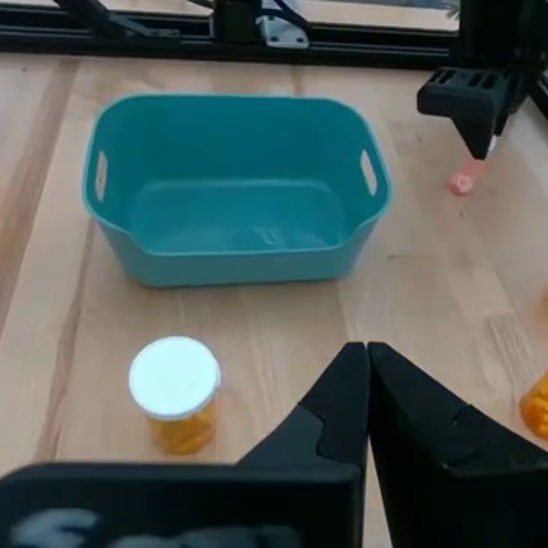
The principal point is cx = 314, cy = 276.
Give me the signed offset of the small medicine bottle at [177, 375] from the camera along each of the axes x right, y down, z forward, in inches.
(-2.8, 2.0, 9.9)
